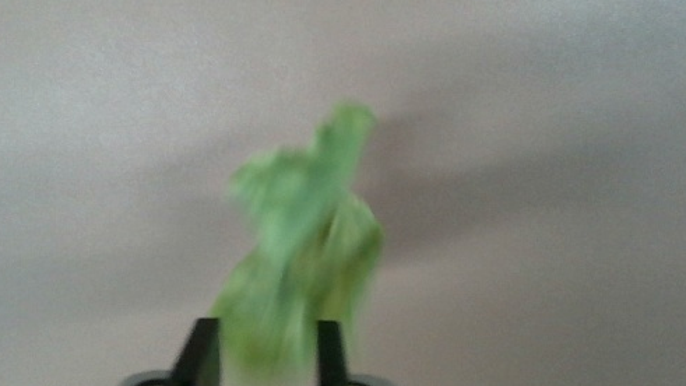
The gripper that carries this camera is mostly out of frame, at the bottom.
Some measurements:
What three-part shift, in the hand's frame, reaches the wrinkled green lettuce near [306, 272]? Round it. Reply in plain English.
The end effector reaches the wrinkled green lettuce near [306, 272] with its fingertips after moving 0 inches to the right, 1 inch up and 2 inches forward.

